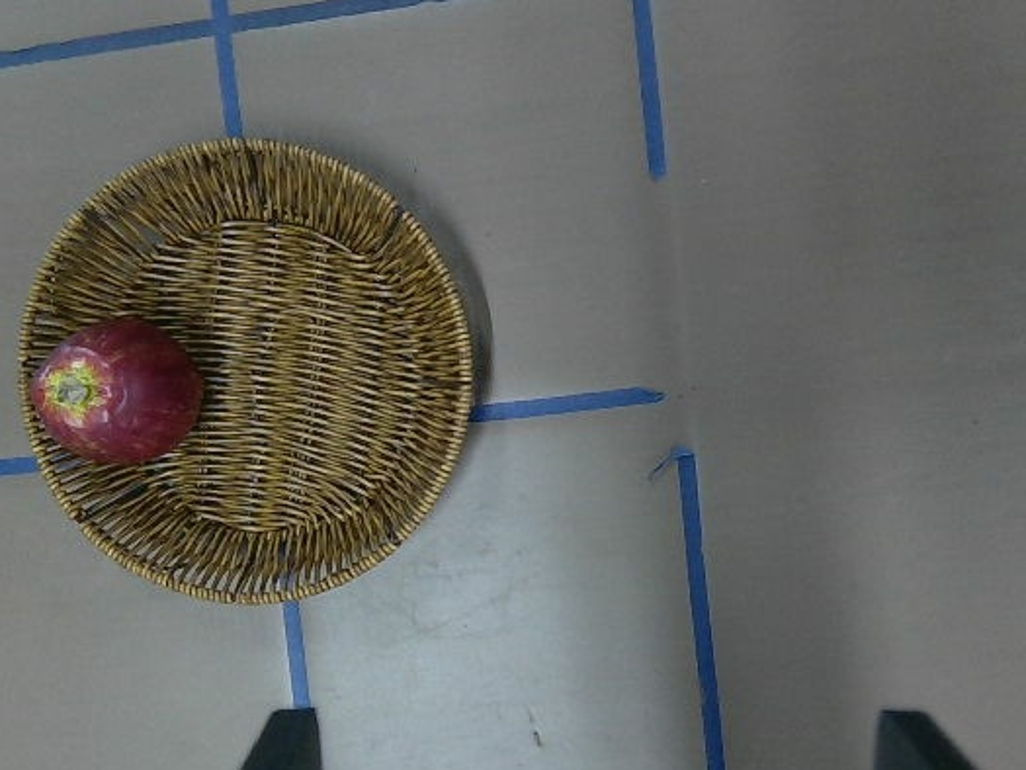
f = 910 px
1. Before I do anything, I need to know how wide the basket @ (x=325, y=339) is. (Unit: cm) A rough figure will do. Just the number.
26
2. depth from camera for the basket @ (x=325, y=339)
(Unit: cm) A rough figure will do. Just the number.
52
